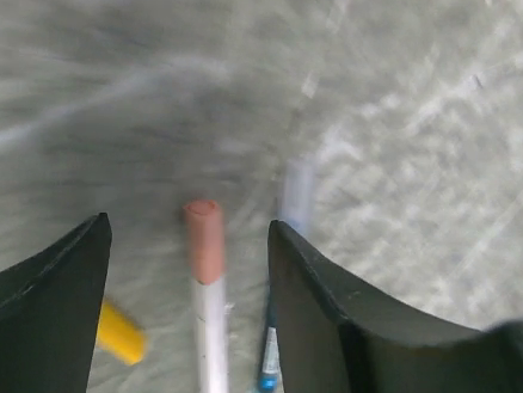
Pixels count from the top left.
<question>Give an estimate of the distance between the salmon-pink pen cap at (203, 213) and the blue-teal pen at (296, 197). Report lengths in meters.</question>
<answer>About 0.043m.</answer>
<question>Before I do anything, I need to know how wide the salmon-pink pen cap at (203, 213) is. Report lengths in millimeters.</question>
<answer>Somewhere near 12mm.</answer>
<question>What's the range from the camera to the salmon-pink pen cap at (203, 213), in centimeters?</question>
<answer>The salmon-pink pen cap at (203, 213) sits about 16.6cm away.</answer>
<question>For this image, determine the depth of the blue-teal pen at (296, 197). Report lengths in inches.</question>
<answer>It's roughly 7.4in from the lens.</answer>
